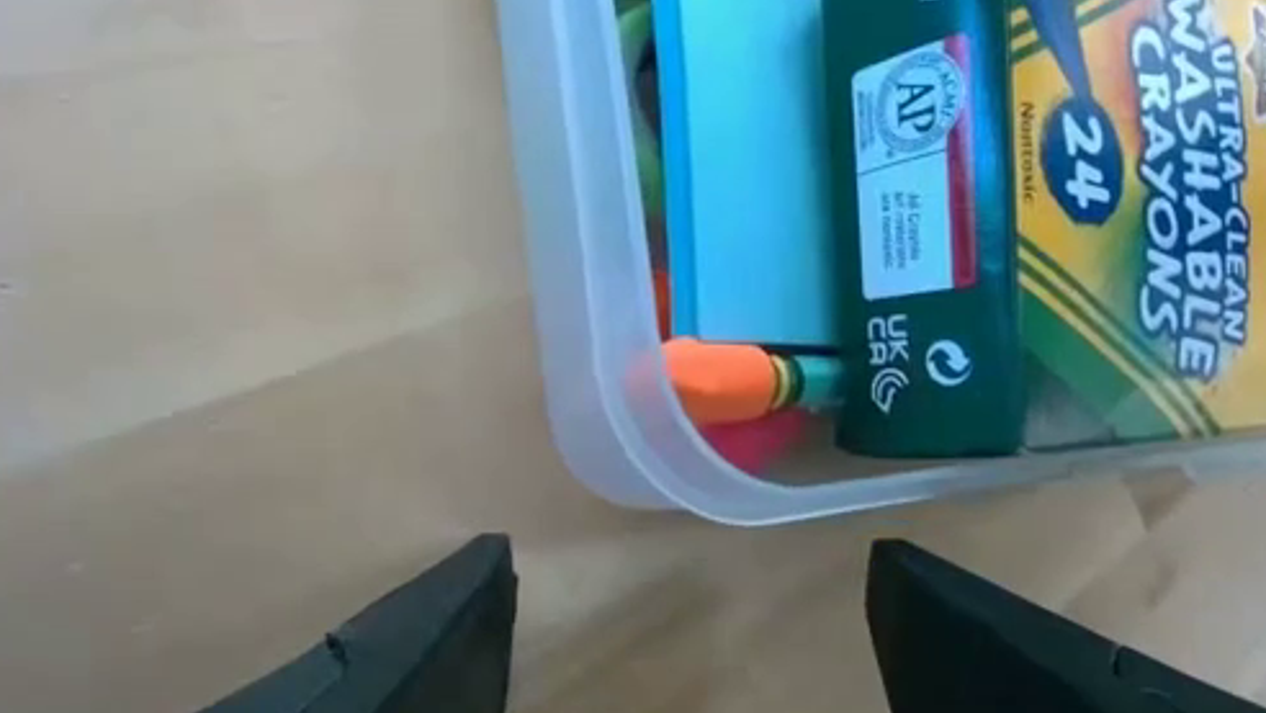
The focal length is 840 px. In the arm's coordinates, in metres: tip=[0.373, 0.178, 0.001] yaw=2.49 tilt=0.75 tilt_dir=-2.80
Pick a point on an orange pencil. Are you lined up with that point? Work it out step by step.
Orange pencil: at (719, 374)
Going straight down, the gripper lands at: (661, 587)
Gap right in the picture ≈ 0.000 m
Gap up in the picture ≈ 0.028 m
Picture right, in the arm's axes = (cos(yaw), sin(yaw)) = (cos(2.49), sin(2.49)) = (-0.795, 0.606)
Picture up, in the arm's axes = (-sin(yaw), cos(yaw)) = (-0.606, -0.795)
Move = gap right * picture right + gap up * picture up = 0.000 * (-0.795, 0.606) + 0.028 * (-0.606, -0.795) = (-0.017, -0.022) m
New position = tip + move = (0.373, 0.178) + (-0.017, -0.022) = (0.356, 0.156) m
Distance to move = sqrt((-0.017)^2 + (-0.022)^2) = 0.028 m
Lined up (within 0.02 m)? 0.028 >= 0.02, so no
